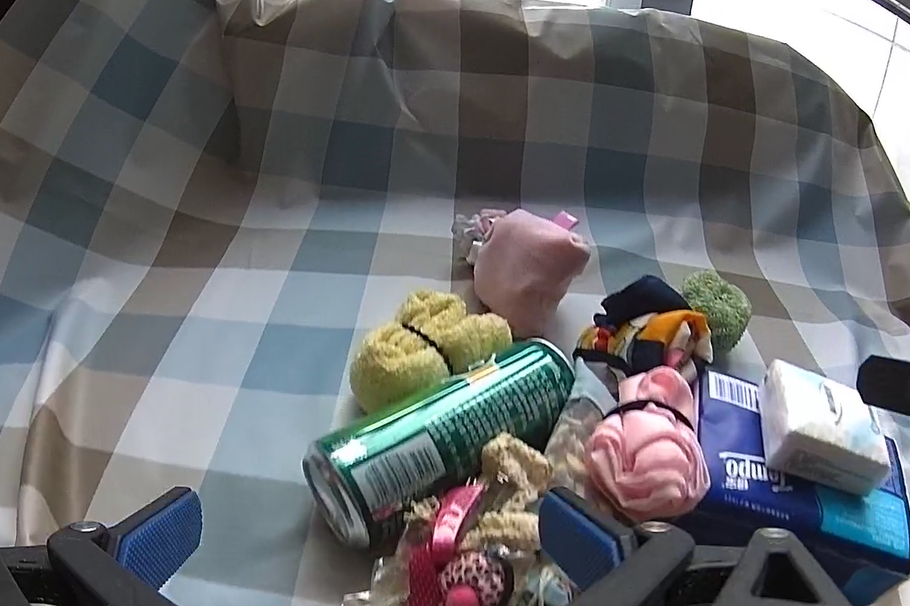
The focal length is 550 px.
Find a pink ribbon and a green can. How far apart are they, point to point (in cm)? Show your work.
Pink ribbon: at (449, 529), depth ≈ 22.3 cm
Green can: at (443, 439), depth ≈ 24.0 cm
Offset in the image plane ≈ 3.7 cm
Depth offset = 24.0 - 22.3 = 1.7 cm
Distance = sqrt(offset in the image plane^2 + depth offset^2) = sqrt(3.7^2 + 1.7^2) = 4.1 cm
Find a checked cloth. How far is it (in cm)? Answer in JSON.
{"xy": [149, 299], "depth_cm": 39.4}
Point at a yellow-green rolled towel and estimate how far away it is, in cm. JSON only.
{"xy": [421, 347], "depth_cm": 29.0}
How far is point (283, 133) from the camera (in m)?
0.464
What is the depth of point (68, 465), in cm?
27.3
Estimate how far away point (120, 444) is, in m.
0.292
